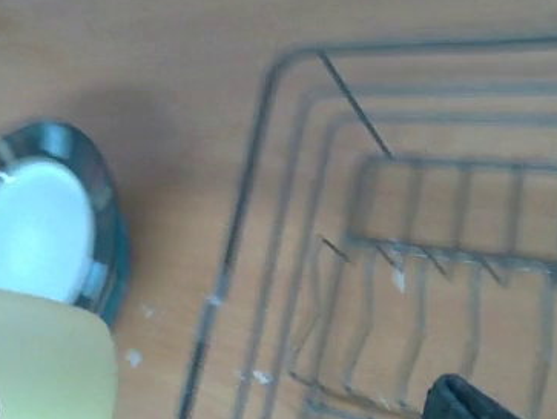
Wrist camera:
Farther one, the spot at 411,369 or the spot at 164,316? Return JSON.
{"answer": "spot at 164,316"}
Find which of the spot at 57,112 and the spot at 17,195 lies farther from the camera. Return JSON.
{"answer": "spot at 57,112"}
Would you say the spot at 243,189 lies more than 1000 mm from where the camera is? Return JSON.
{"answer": false}
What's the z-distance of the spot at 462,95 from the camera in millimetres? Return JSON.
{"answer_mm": 423}
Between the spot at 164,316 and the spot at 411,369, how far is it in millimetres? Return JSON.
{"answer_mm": 193}
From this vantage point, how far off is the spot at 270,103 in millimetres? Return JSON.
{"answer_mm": 490}
